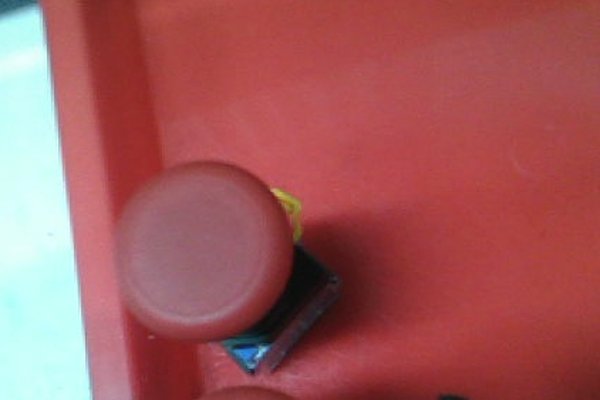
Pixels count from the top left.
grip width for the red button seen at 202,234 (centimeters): 4
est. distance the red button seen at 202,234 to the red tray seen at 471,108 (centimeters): 12
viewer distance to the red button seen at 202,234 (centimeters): 14
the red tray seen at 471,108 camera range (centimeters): 22
